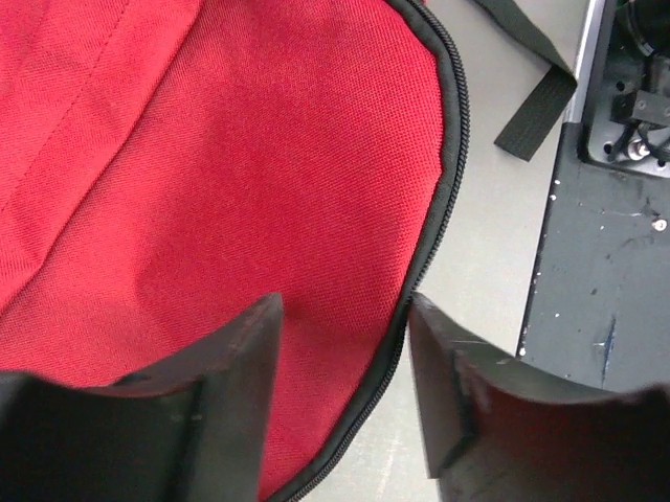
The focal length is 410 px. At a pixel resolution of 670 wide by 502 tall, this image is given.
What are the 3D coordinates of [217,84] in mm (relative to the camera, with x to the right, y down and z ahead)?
(-60, -81, 197)

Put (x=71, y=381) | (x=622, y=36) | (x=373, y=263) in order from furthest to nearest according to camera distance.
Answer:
(x=622, y=36) → (x=71, y=381) → (x=373, y=263)

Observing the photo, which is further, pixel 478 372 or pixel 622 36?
pixel 622 36

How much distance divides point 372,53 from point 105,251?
0.15m

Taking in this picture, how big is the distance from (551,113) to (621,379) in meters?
0.19

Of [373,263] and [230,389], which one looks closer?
[230,389]

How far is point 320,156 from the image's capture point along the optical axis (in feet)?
0.51

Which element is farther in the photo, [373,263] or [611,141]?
[611,141]

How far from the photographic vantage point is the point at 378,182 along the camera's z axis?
5.41 inches

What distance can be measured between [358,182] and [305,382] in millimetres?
80

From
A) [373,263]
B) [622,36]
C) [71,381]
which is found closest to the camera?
[373,263]

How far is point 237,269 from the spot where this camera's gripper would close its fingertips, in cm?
6.3

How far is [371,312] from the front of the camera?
14.1 centimetres

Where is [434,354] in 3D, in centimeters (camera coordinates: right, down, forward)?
(2.3, 2.5, 9.8)

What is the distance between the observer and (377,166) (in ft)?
0.45

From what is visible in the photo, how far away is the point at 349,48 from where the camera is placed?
151 mm

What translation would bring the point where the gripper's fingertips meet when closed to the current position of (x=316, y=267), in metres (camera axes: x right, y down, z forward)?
(-0.010, -0.013, 0.003)

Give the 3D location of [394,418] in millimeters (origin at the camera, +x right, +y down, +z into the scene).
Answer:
(34, 105, 255)

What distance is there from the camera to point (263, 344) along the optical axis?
0.11m

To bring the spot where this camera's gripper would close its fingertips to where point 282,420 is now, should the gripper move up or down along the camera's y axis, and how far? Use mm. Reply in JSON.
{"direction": "down", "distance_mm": 50}

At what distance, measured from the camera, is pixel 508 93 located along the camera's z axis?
0.26m

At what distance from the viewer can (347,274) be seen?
0.14 m

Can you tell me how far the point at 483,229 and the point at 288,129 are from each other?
5.77 inches

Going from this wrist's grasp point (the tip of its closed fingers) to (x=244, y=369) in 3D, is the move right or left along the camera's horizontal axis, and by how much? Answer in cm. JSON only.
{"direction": "left", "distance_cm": 2.3}

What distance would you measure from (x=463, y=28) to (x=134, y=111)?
195mm

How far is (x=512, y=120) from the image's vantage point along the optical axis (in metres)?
0.26

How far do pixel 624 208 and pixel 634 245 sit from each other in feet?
0.09
